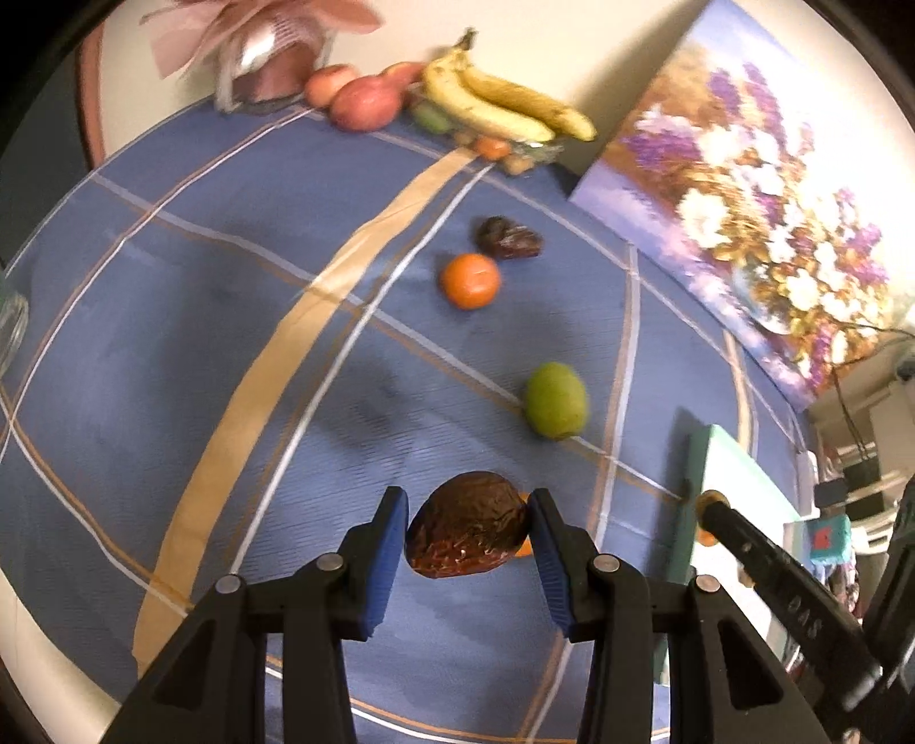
Looking at the picture, what's the actual width of the green fruit @ 556,400 in inches? -> 1.7 inches
Of the dark fruit @ 509,239 and the blue tablecloth @ 189,320, which sits deeper in the scene? -> the dark fruit
The wrinkled brown fruit @ 466,526 — depth in inches? -> 4.0 inches
Using depth, how far is the green fruit @ 556,400 from the wrinkled brown fruit @ 466,526 in inches? -> 4.8 inches
